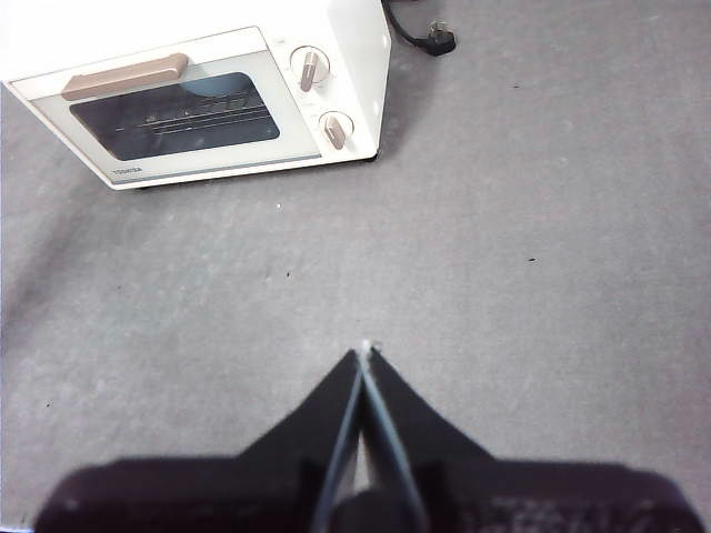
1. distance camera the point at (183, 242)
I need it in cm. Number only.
60.4
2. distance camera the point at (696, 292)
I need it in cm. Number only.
40.8
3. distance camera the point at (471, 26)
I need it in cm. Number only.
67.8
